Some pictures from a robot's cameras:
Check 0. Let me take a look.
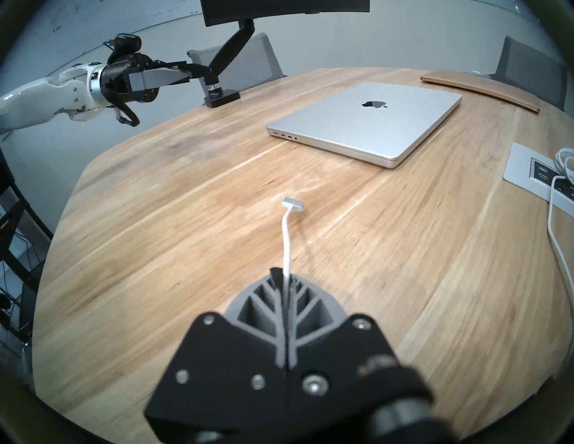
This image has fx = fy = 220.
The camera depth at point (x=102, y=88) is 26.5 cm.
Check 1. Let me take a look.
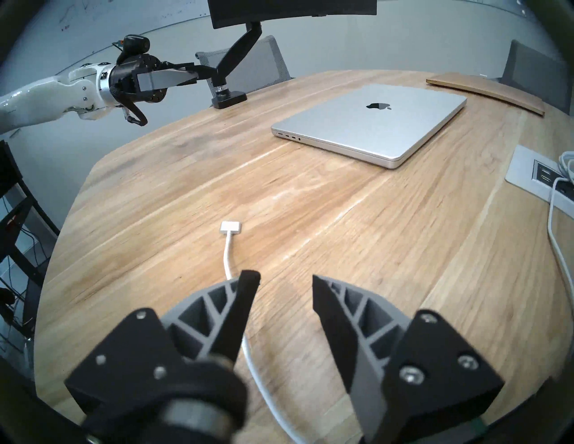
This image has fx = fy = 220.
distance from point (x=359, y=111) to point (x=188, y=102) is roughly 177.2 cm
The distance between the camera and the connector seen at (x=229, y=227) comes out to 20.5 cm.
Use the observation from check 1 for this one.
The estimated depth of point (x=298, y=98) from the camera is 54.9 cm.
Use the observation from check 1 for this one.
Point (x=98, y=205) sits 31.4 cm from the camera.
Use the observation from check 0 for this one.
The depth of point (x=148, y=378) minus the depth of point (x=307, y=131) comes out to -19.2 cm.
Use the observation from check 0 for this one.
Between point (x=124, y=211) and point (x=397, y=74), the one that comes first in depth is point (x=124, y=211).
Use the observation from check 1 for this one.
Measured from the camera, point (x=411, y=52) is 182.4 cm away.
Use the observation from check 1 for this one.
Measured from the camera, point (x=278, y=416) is 9.4 cm away.
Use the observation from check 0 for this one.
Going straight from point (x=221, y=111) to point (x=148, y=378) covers 59.5 cm.
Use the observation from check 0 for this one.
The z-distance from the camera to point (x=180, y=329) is 14.0 cm.
